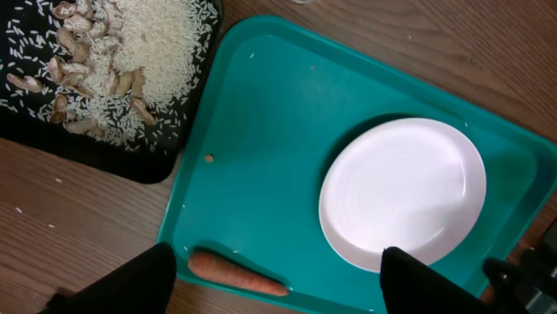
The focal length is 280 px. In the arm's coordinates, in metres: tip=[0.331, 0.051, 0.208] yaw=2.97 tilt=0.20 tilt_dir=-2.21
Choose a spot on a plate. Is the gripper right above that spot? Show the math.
Plate: at (403, 196)
Spot straight below the gripper: (260, 134)
Gap right in the image ~ 0.167 m
Gap up in the image ~ -0.075 m
Image right, in the arm's axes = (cos(yaw), sin(yaw)) = (cos(2.97), sin(2.97)) = (-0.985, 0.171)
Image up, in the arm's axes = (-sin(yaw), cos(yaw)) = (-0.171, -0.985)
Move = gap right * image right + gap up * image up = 0.167 * (-0.985, 0.171) + (-0.075) * (-0.171, -0.985) = (-0.152, 0.102) m
Goal = tip + move = (0.331, 0.051) + (-0.152, 0.102) = (0.179, 0.153) m
Length of the move = sqrt((-0.152)**2 + 0.102**2) = 0.183 m
Lined up (within 0.02 m)? 0.183 >= 0.02, so no
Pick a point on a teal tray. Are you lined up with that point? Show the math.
Teal tray: at (298, 92)
Spot straight below the gripper: (260, 134)
Gap right in the image ~ 0.040 m
Gap up in the image ~ 0.043 m
Image right, in the arm's axes = (cos(yaw), sin(yaw)) = (cos(2.97), sin(2.97)) = (-0.985, 0.171)
Image up, in the arm's axes = (-sin(yaw), cos(yaw)) = (-0.171, -0.985)
Move = gap right * image right + gap up * image up = 0.040 * (-0.985, 0.171) + 0.043 * (-0.171, -0.985) = (-0.047, -0.036) m
Goal = tip + move = (0.331, 0.051) + (-0.047, -0.036) = (0.284, 0.015) m
Length of the move = sqrt((-0.047)**2 + (-0.036)**2) = 0.059 m
Lined up (within 0.02 m)? 0.059 >= 0.02, so no
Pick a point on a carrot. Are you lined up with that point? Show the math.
Carrot: at (210, 266)
Spot straight below the gripper: (260, 134)
Gap right in the image ~ -0.057 m
Gap up in the image ~ -0.144 m
Image right, in the arm's axes = (cos(yaw), sin(yaw)) = (cos(2.97), sin(2.97)) = (-0.985, 0.171)
Image up, in the arm's axes = (-sin(yaw), cos(yaw)) = (-0.171, -0.985)
Move = gap right * image right + gap up * image up = -0.057 * (-0.985, 0.171) + (-0.144) * (-0.171, -0.985) = (0.081, 0.132) m
Goal = tip + move = (0.331, 0.051) + (0.081, 0.132) = (0.412, 0.183) m
Length of the move = sqrt(0.081**2 + 0.132**2) = 0.155 m
Lined up (within 0.02 m)? 0.155 >= 0.02, so no
